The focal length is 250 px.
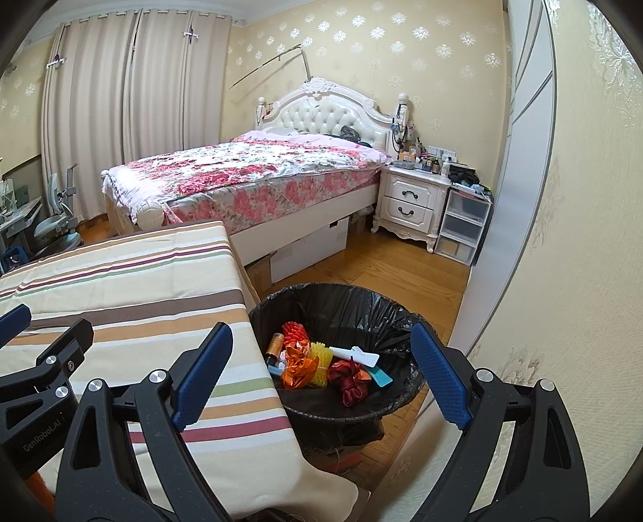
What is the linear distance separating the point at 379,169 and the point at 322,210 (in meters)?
0.65

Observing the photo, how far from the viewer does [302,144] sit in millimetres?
1870

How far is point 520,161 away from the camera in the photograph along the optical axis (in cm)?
55.1

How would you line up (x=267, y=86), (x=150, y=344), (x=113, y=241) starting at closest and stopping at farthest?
(x=150, y=344) < (x=113, y=241) < (x=267, y=86)

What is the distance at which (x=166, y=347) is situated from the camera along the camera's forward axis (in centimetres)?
20.9

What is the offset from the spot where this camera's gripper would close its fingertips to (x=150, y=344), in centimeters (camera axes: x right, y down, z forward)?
(-18.6, 5.5, 7.8)

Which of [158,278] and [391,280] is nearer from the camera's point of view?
[158,278]

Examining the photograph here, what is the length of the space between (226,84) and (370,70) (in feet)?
6.83

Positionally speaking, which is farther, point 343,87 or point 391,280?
point 343,87

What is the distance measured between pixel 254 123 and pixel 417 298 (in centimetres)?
289.2

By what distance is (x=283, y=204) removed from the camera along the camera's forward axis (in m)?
1.10

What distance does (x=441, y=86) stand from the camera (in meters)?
1.52

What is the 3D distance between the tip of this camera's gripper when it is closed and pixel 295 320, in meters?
0.33

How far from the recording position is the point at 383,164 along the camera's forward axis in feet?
5.46

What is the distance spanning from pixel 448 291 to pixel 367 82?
195.3 cm

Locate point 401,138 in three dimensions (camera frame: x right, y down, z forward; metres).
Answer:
(0.669, -1.024, 1.859)

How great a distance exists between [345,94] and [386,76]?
1.465 ft

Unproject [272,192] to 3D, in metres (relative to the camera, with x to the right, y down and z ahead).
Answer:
(-0.211, -0.284, 1.013)

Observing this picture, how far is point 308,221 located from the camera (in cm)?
130.2

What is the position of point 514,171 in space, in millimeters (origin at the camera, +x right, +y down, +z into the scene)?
(679, -311, 640)

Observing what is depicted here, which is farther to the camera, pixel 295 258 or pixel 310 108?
pixel 310 108

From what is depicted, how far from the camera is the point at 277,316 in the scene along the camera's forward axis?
41.8 centimetres

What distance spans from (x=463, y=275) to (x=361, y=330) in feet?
4.76

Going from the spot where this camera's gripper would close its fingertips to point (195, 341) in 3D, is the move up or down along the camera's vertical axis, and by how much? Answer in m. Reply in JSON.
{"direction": "down", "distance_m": 0.049}

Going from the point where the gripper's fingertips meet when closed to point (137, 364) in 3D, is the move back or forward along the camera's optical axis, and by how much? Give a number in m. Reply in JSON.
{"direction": "forward", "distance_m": 0.054}

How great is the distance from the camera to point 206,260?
0.35m

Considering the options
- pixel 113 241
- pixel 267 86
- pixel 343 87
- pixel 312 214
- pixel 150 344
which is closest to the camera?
pixel 150 344
